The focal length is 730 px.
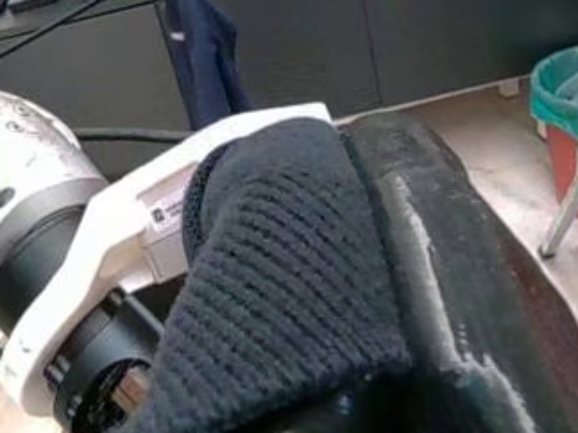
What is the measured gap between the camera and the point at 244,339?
7.0 cm

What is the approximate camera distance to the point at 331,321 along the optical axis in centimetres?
7.0

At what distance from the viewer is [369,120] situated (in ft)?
0.319

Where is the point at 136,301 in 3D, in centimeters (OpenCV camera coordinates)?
(-3.8, 2.1, 18.2)

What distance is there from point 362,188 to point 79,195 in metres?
0.159

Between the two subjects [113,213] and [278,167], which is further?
[113,213]

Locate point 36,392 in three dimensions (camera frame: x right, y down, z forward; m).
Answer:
(-0.066, 0.046, 0.188)

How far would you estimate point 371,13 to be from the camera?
41.75 inches

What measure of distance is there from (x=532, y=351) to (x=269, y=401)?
2.6 cm

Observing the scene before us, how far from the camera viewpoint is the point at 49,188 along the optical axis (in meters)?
0.214

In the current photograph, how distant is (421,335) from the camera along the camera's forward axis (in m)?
0.072

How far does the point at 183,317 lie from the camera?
0.074m

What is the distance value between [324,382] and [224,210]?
0.063ft

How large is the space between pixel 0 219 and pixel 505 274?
173 millimetres

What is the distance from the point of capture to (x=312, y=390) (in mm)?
69

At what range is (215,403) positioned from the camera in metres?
0.069

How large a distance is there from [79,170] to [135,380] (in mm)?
78

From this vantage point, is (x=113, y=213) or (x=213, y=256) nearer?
(x=213, y=256)

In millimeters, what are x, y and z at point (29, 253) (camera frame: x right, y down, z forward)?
(-75, 11, 208)
